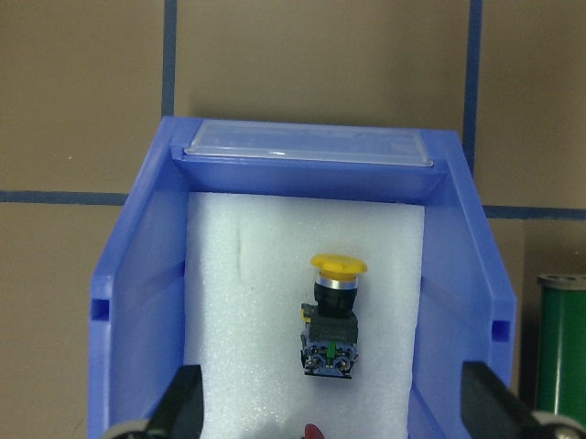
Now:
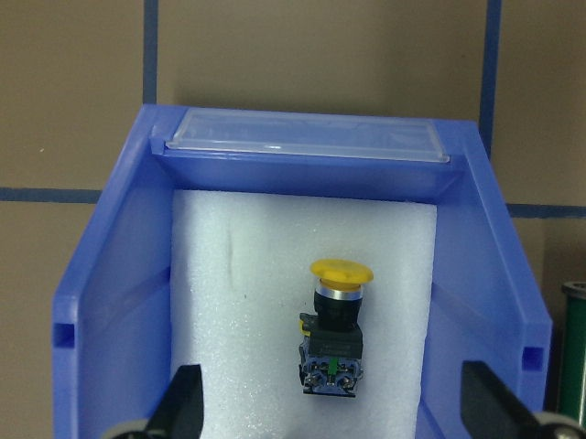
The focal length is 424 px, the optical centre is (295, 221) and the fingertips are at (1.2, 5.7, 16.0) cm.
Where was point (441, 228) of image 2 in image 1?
[428, 226]
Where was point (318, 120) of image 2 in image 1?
[318, 130]
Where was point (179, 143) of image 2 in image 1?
[196, 149]
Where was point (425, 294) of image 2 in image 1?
[415, 287]
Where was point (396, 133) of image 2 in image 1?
[387, 141]
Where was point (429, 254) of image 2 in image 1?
[418, 250]
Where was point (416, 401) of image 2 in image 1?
[408, 386]
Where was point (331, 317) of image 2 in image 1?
[329, 305]
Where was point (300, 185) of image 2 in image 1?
[302, 187]
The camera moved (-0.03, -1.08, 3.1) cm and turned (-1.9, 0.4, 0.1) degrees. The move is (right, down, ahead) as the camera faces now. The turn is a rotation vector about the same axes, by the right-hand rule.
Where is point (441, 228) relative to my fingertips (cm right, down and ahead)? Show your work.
Same point in image 1: (428, 226)
Lens distortion: small
Without the rotation = (428, 226) rotated by (1.9, -0.4, -0.1) degrees = (425, 212)
Disparity in x = 425 - 441 = -16 px
Pixels from centre = 425 - 295 = 130 px
Depth = (focal length × move right - pixels from centre × move ahead) / disparity = (424 × (-0.03) - 130 × 3.1) / (-16) = (-12.72 - 403) / (-16) = -415.72 / (-16) = 26.0 cm
Right of the camera = (x - centre x) × depth / focal length = (441 - 295) × 26.0 / 424 = 9.0 cm
Down from the camera = (y - centre y) × depth / focal length = (228 - 221) × 26.0 / 424 = 0.4 cm
From the fingertips = (right, down, depth) - fingertips = (9.0, 0.4, 26.0) - (1.2, 5.7, 16.0) = (7.8, -5.3, 10.0) cm
Between the fingers? no
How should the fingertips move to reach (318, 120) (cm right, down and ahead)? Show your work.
Same point in image 1: (318, 130)
Lens distortion: small
Without the rotation = (318, 130) rotated by (1.9, -0.4, -0.1) degrees = (315, 115)
Disparity in y = 115 - 120 = -5 px, too small to triangulate
Depth by eye ≈ 25.3 cm
Right of the camera = (x - centre x) × depth / focal length = (318 - 295) × 25.3 / 424 = 1.4 cm
Down from the camera = (y - centre y) × depth / focal length = (120 - 221) × 25.3 / 424 = -6.0 cm
From the fingertips = (right, down, depth) - fingertips = (1.4, -6.0, 25.3) - (1.2, 5.7, 16.0) = (0.2, -11.7, 9.3) cm
Between the fingers? no
